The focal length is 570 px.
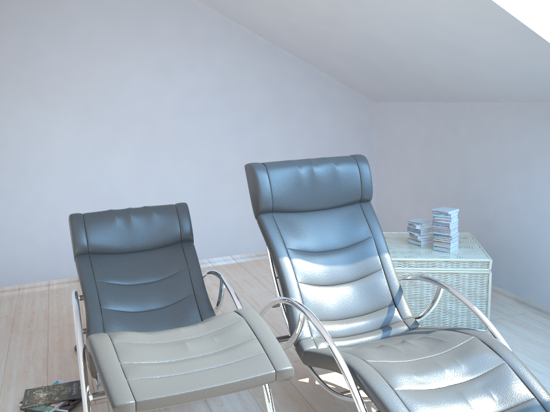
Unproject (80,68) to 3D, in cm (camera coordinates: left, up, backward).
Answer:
(169, 120, -491)

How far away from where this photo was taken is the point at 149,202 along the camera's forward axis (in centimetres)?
533

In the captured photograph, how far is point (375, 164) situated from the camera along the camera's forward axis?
614 centimetres

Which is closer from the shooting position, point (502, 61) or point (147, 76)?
point (502, 61)

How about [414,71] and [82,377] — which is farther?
[414,71]

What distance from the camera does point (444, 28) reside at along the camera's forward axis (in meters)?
3.46

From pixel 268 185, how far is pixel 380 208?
3.22 metres

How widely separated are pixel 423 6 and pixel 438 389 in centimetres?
217

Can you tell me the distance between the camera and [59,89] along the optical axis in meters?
4.88

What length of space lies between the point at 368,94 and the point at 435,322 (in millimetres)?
2725

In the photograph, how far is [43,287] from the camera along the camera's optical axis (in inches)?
200

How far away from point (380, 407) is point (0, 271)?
158 inches

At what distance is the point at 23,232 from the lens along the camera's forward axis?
16.3 feet

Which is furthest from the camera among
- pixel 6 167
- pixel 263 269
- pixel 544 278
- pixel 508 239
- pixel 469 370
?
pixel 263 269

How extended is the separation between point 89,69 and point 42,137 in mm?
717

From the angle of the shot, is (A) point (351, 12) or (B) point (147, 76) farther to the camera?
(B) point (147, 76)

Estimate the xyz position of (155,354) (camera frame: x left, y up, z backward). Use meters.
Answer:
(0.45, -0.56, -2.12)

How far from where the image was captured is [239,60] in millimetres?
5404

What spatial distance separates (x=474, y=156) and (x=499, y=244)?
29.3 inches

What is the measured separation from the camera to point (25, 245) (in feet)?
16.4

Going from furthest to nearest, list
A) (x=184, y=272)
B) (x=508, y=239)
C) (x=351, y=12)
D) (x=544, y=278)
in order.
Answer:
(x=508, y=239)
(x=544, y=278)
(x=351, y=12)
(x=184, y=272)

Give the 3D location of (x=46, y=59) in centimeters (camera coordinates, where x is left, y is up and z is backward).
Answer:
(194, 124, -480)

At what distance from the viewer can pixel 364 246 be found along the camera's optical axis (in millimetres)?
3204
